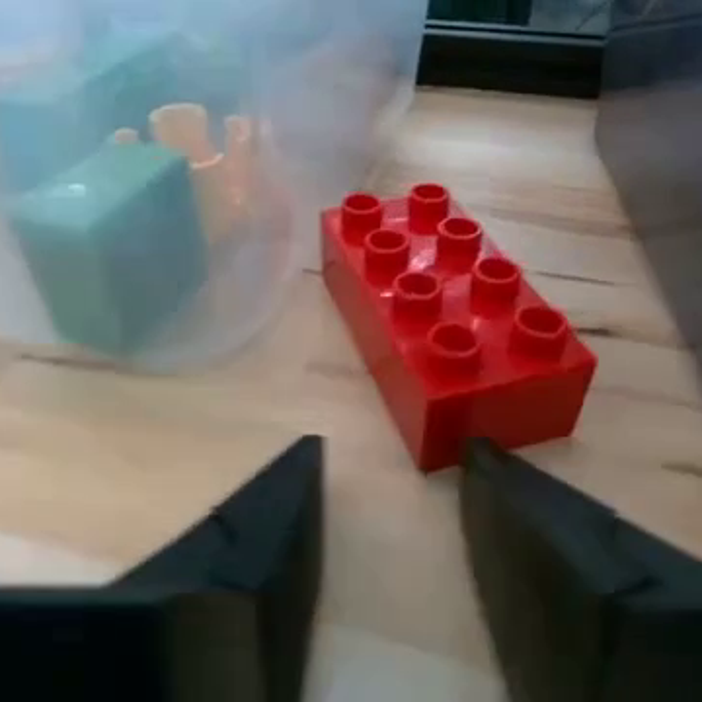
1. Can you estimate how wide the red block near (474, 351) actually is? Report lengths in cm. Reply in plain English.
Close to 3.1 centimetres.
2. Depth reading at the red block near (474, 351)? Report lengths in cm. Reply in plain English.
Depth: 9.4 centimetres.
